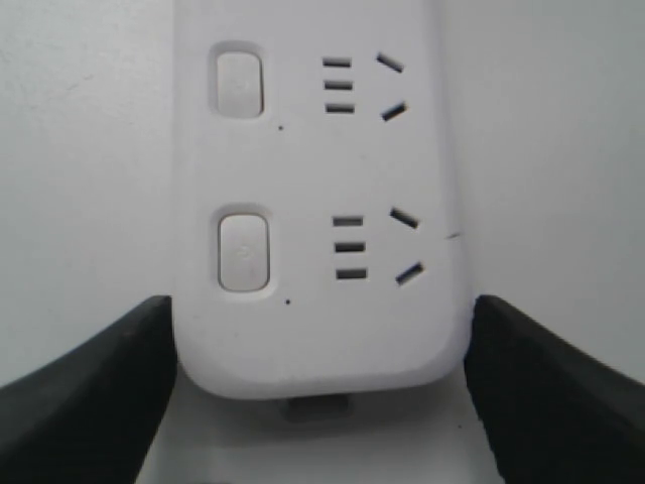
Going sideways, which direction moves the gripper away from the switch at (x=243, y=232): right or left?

right

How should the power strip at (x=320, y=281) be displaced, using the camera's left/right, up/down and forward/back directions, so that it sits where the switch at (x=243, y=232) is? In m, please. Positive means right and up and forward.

[-0.018, +0.011, +0.000]

